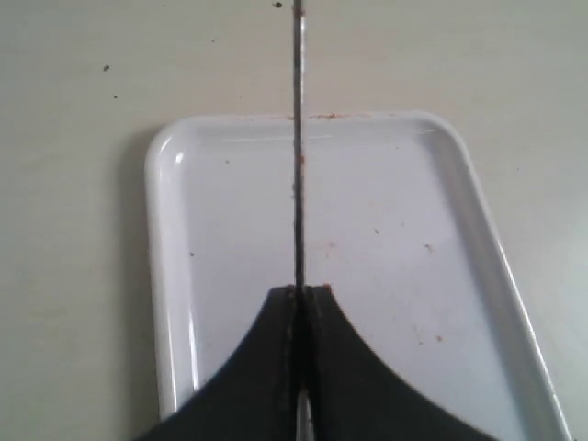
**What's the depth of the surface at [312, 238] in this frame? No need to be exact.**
25 cm.

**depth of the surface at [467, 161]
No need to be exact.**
29 cm.

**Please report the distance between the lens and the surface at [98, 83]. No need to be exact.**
25 cm.

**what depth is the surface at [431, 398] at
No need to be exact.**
23 cm.

